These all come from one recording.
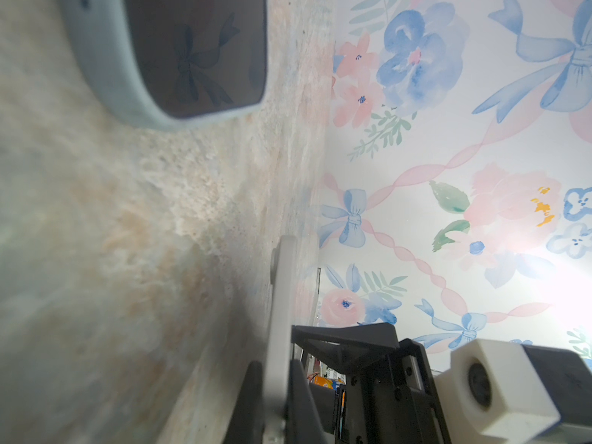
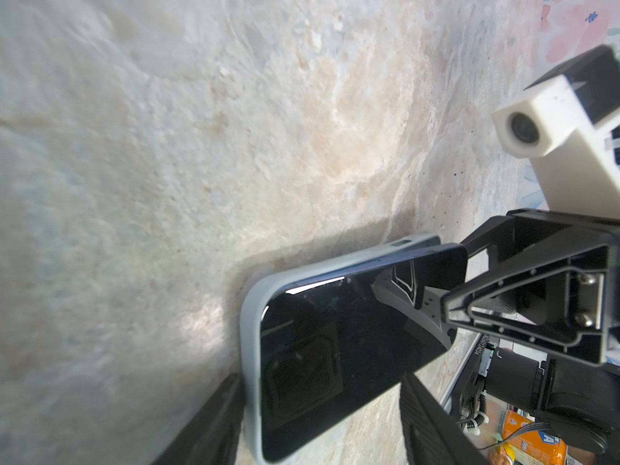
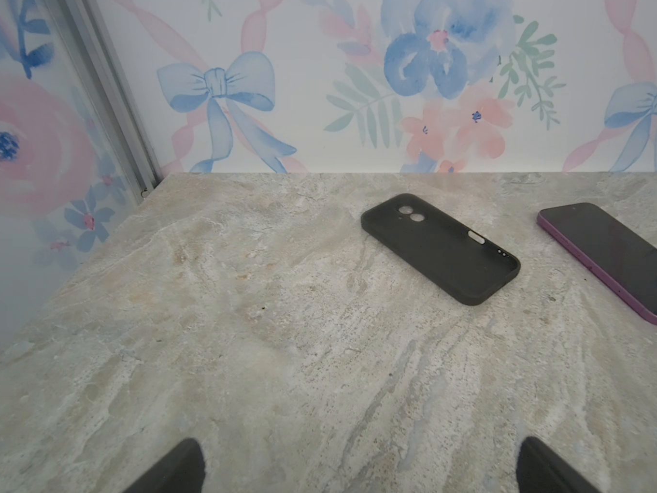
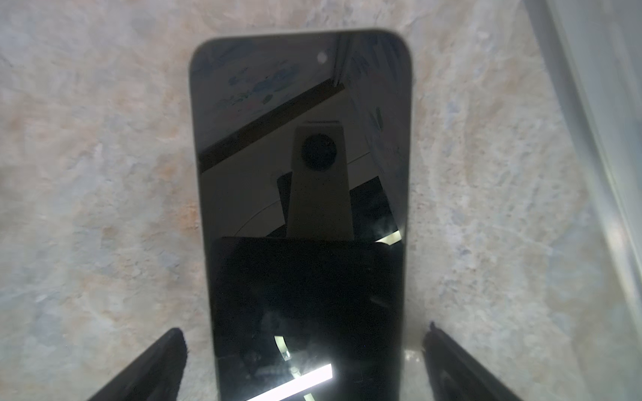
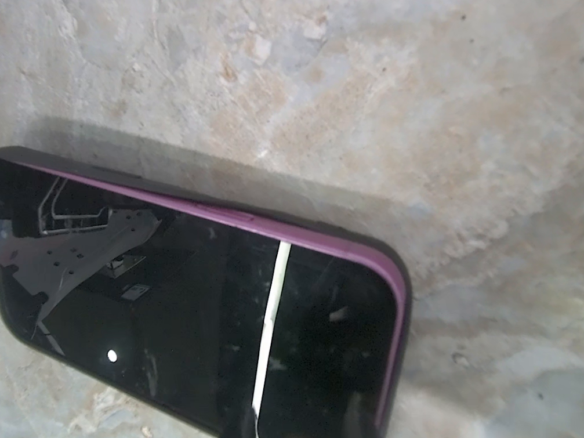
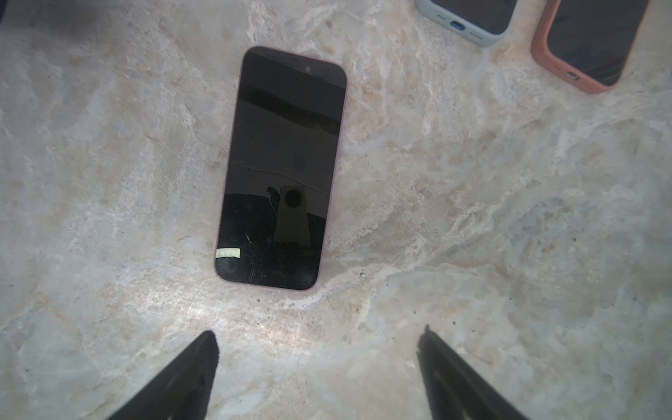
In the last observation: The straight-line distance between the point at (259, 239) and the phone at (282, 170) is 48 mm.
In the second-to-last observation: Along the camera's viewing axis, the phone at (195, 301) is 115 mm out.
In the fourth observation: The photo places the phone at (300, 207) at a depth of 94 mm.
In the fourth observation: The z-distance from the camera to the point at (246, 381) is 98 mm.
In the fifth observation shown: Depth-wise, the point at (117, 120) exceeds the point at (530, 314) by 34 mm.
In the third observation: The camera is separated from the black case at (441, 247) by 299 mm.
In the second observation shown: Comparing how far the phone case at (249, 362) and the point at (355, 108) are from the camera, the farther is the point at (355, 108).
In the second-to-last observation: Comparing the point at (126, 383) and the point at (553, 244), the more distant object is the point at (126, 383).
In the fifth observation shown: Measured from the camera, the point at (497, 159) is 94 mm away.
